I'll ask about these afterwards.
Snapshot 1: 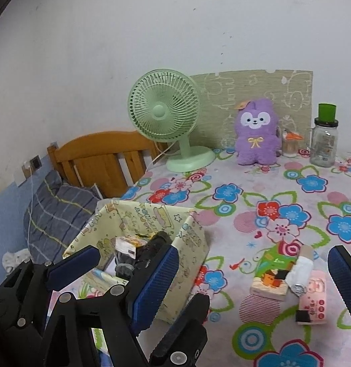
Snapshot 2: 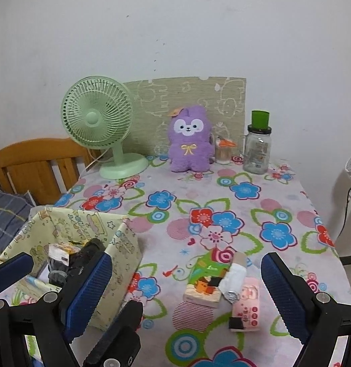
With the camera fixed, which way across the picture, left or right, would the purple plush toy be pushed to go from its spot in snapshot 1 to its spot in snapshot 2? left
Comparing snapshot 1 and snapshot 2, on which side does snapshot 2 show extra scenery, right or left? right
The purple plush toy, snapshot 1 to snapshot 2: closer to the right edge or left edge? left edge
